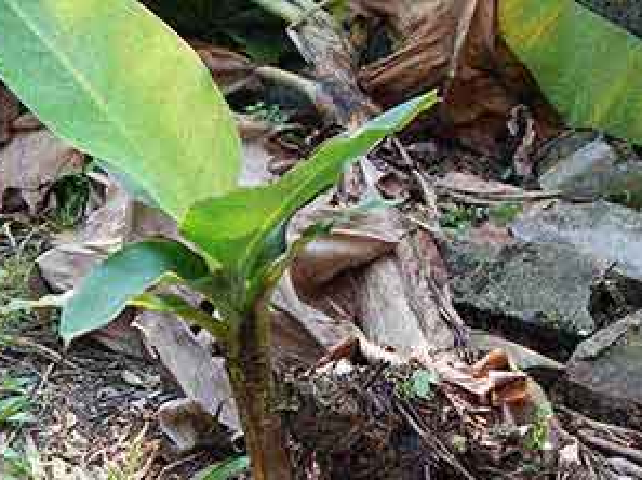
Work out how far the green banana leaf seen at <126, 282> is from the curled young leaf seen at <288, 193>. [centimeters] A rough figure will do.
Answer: around 17cm
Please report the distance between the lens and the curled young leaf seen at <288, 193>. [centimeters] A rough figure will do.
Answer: around 154cm
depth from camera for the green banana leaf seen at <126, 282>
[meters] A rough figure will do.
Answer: around 1.51m
